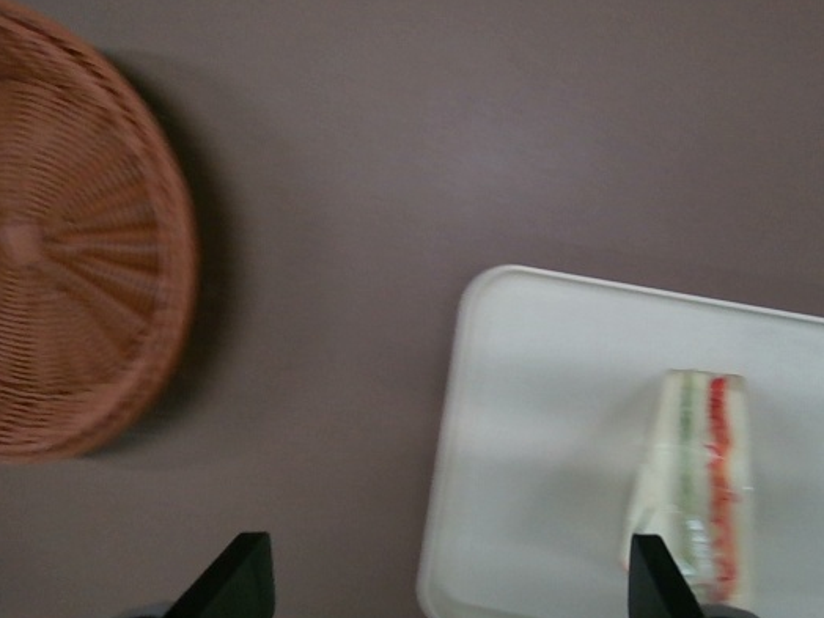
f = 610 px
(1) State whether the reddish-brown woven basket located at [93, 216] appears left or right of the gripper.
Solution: Confirmed: left.
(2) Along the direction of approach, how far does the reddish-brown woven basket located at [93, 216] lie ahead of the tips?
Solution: 10.6 inches from the fingertips.
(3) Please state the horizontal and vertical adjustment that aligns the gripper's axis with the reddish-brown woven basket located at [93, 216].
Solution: You'd move 10.3 inches left and 3.9 inches up.
